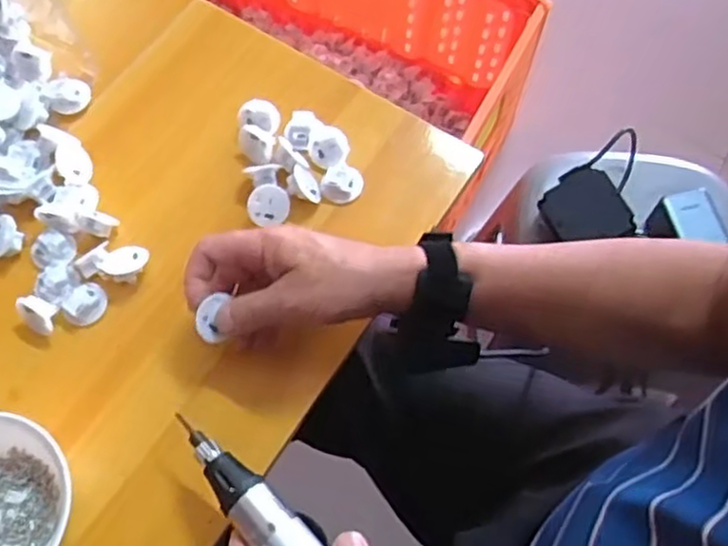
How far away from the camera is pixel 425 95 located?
1.129 meters

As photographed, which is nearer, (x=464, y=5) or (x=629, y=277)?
(x=629, y=277)

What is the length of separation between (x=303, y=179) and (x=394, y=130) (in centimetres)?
9.7

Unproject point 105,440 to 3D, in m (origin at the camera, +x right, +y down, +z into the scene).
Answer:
(-0.179, 0.116, 0.494)

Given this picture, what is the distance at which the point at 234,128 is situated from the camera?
59.0 centimetres

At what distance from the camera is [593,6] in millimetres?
1744

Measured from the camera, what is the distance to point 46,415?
0.500 metres

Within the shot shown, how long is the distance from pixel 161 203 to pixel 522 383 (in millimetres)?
327

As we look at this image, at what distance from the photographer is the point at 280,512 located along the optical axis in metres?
0.415

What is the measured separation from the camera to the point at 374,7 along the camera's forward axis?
1090mm

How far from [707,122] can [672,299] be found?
65.30 inches

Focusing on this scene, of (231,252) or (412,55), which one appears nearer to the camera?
(231,252)

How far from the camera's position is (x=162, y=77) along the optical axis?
0.611 m

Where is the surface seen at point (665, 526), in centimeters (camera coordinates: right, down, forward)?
(14.6, 12.3, 34.7)

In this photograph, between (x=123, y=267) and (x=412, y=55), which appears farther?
(x=412, y=55)

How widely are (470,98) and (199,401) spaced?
0.799m

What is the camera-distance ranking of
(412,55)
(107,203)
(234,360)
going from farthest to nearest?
(412,55) → (107,203) → (234,360)

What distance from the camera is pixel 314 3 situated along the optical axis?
44.64 inches

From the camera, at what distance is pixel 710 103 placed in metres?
1.861

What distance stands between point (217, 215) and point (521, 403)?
0.286 metres

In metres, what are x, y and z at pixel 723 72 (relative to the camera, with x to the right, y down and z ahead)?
(0.920, -0.511, 1.829)

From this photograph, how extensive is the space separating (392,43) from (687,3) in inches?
39.85

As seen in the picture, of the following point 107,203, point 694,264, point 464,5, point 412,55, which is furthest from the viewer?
point 412,55
